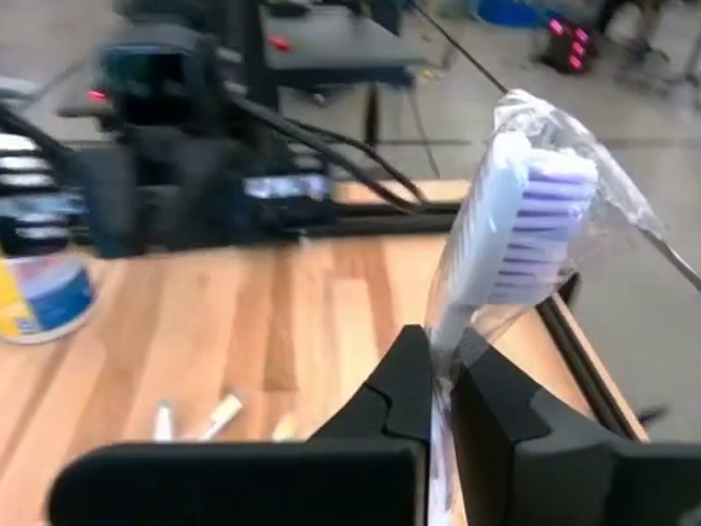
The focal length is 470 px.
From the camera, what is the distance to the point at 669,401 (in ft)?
4.969

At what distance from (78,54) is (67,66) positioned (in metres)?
0.274

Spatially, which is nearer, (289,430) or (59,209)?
(59,209)

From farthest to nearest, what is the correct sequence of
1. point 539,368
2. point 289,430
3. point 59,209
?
point 539,368
point 289,430
point 59,209

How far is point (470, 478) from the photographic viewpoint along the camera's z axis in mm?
76

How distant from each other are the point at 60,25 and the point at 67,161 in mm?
5357

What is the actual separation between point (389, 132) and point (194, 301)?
9.350 feet

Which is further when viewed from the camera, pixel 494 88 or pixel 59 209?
pixel 494 88

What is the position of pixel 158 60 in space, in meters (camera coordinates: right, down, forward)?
(-0.100, -0.106, 0.258)

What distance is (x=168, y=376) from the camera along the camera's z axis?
54.2 centimetres

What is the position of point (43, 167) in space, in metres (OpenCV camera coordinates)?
(-0.164, -0.051, 0.269)

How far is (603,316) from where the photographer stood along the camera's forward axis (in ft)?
6.047

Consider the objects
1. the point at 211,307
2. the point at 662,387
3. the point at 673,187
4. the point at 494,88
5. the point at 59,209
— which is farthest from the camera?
the point at 494,88

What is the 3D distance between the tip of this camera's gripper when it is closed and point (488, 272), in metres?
0.032

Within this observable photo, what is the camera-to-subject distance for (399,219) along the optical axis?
778 millimetres

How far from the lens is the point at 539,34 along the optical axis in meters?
5.298

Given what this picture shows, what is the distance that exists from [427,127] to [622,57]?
2973 mm

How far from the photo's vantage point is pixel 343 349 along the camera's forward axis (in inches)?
22.59

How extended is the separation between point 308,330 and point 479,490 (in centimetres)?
53.3

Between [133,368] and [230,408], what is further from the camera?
[133,368]

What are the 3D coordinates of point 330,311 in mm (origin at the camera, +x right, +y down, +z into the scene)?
(-24, 64, 625)

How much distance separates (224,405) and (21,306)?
0.247 metres

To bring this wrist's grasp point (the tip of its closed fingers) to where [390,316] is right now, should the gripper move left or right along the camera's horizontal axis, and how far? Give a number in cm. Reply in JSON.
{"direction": "right", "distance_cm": 3.3}

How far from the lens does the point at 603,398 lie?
495mm

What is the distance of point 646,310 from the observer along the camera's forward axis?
1.880 meters

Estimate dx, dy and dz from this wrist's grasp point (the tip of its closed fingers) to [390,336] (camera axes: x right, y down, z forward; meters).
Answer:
(0.030, 0.073, 0.482)

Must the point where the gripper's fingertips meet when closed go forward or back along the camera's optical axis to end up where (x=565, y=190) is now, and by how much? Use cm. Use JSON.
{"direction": "back", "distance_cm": 3.5}
